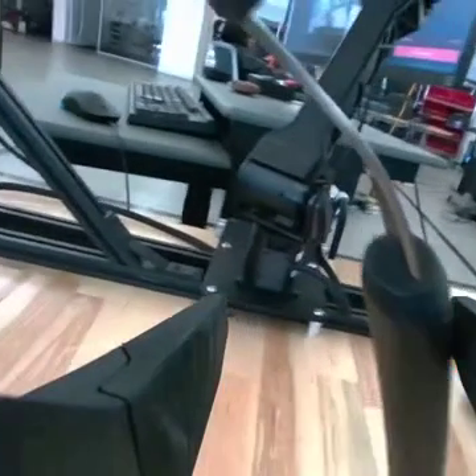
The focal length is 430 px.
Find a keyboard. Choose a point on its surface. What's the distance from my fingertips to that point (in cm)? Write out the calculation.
Where the fingertips would meet: pixel (341, 313), depth: about 10.9 cm
Keyboard: pixel (164, 110), depth: about 78.9 cm
Forward = object depth - fingertip depth = 78.9 - 10.9 = 68.0 cm
Right of the fingertips: about -25.8 cm
Down from the fingertips: about -25.6 cm
Total distance = sqrt(forward^2 + right^2 + down^2) = sqrt(68.0^2 + (-25.8)^2 + (-25.6)^2) = 77.1 cm
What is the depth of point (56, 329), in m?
0.339
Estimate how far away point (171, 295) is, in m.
0.425
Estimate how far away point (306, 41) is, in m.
1.028
